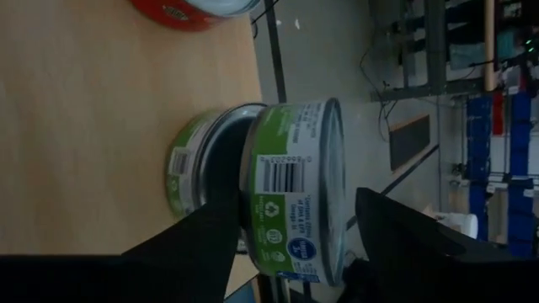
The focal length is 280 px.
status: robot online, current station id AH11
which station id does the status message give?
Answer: the station id is AH11.
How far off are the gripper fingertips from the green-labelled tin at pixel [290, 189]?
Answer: 1.4 cm
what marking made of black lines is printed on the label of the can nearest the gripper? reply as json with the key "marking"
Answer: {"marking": "barcode"}
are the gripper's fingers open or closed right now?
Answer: the gripper is open, with a gap between its two fingers.
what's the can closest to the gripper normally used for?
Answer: it's normally used for storing and preserving food.
